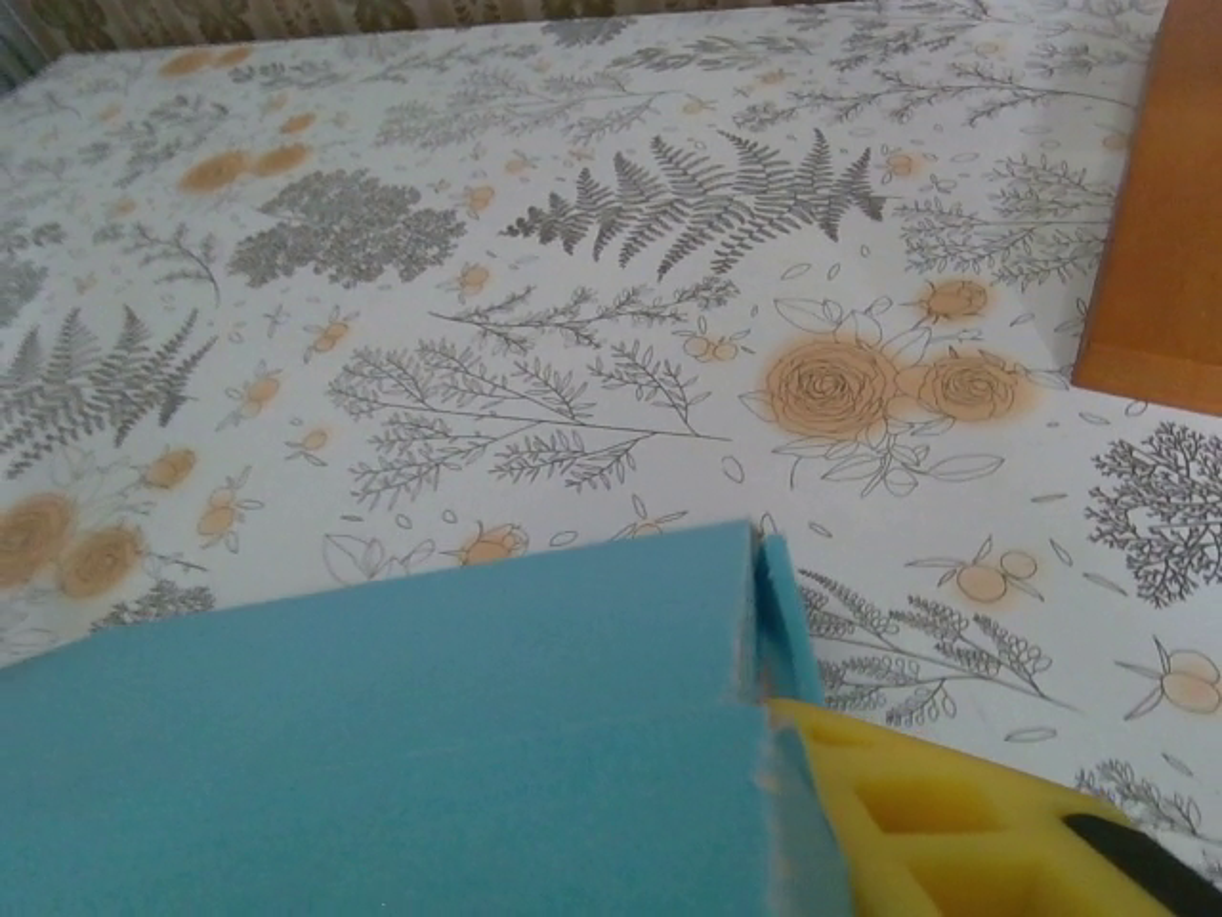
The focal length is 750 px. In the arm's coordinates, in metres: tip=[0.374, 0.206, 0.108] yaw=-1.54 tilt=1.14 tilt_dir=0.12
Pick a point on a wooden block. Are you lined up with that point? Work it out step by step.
Wooden block: pixel (1152, 342)
Where the gripper would land, going straight down: (708, 880)
Gap right in the picture: about 0.138 m
Gap up in the picture: about 0.120 m
Picture right, in the arm's axes = (cos(yaw), sin(yaw)) = (cos(-1.54), sin(-1.54)) = (0.031, -1.000)
Picture up, in the arm's axes = (-sin(yaw), cos(yaw)) = (1.000, 0.031)
Move = gap right * picture right + gap up * picture up = 0.138 * (0.031, -1.000) + 0.120 * (1.000, 0.031) = (0.124, -0.134) m
New position = tip + move = (0.374, 0.206) + (0.124, -0.134) = (0.498, 0.072) m
Length of the move = sqrt(0.124^2 + (-0.134)^2) = 0.183 m
Lined up (within 0.02 m)? 0.183 >= 0.02, so no
